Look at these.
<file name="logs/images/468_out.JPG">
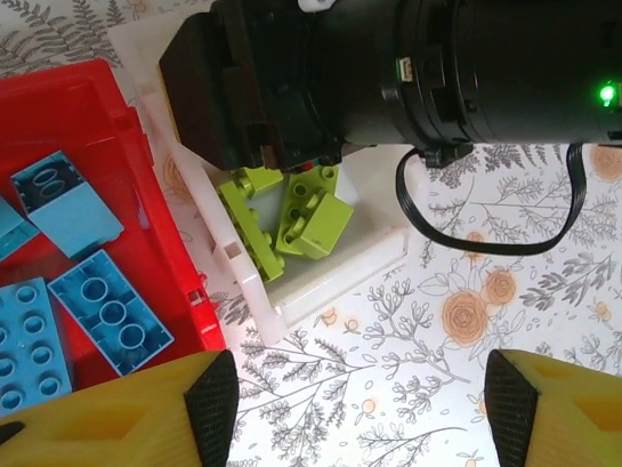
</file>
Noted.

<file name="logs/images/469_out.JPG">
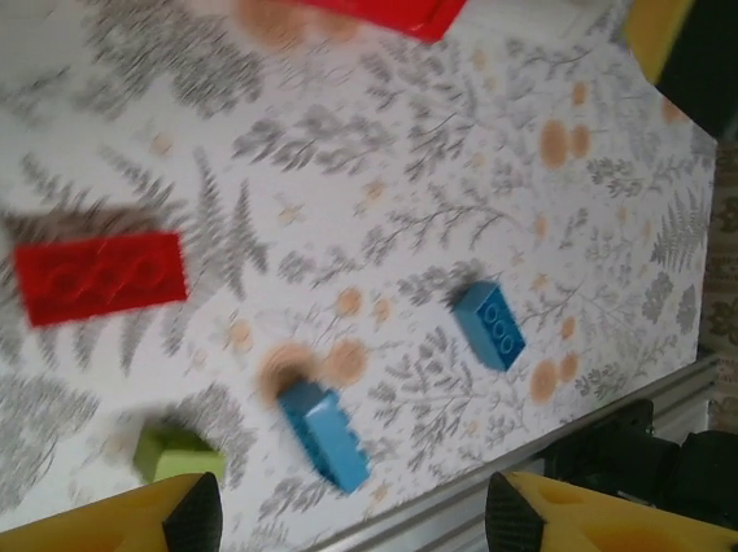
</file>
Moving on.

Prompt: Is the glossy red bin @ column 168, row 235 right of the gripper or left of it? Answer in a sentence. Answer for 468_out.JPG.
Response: Pretty sure it's left.

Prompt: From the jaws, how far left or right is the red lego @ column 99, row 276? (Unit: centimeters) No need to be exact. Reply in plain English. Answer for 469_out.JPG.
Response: Roughly 10 cm to the left for the red lego @ column 99, row 276.

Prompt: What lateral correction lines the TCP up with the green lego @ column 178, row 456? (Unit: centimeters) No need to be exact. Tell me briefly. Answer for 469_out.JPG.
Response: About 8 cm to the left, I think.

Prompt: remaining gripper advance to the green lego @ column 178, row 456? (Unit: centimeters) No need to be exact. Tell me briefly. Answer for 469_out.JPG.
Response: Roughly 10 cm ahead of the tips.

